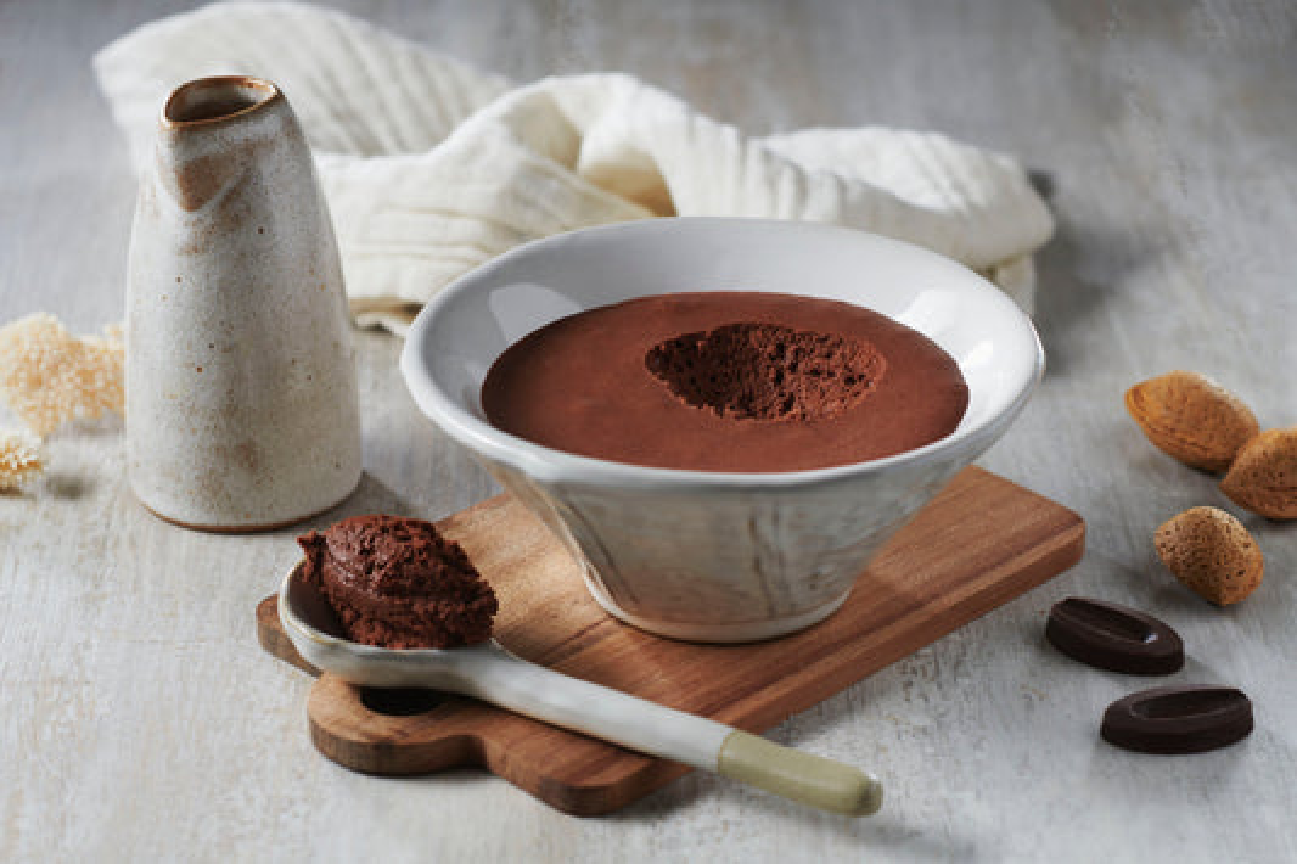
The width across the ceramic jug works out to 0.05 metres.
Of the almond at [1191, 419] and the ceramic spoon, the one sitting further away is the almond.
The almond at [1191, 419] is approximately 0.02 metres in width.
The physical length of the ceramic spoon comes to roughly 0.13 metres.
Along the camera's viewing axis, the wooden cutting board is 0.56 metres out.
